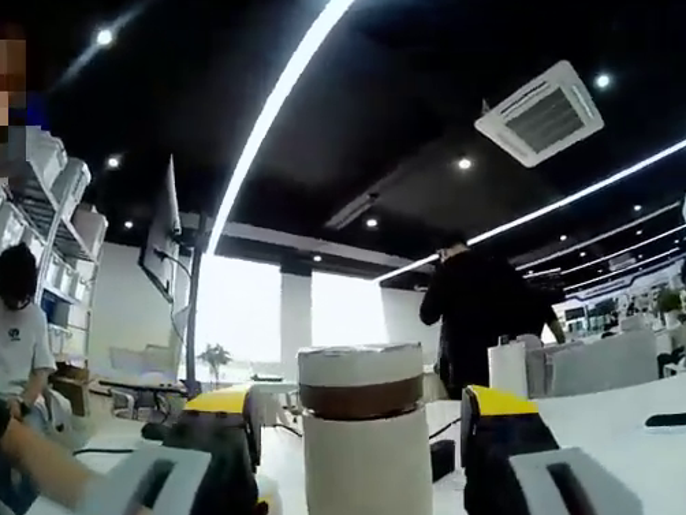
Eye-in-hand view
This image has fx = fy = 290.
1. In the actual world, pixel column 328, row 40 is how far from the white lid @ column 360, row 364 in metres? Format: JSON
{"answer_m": 2.24}
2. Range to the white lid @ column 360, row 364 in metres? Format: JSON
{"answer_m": 0.11}
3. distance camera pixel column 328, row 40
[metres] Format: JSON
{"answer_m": 1.65}
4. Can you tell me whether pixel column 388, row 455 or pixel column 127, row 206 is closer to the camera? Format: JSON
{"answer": "pixel column 388, row 455"}
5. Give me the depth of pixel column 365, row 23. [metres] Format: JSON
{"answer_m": 1.52}
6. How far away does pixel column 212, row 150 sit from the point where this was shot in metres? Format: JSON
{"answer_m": 2.59}
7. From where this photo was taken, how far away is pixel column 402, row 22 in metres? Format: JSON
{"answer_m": 1.48}
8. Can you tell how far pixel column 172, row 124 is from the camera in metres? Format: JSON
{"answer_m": 2.20}
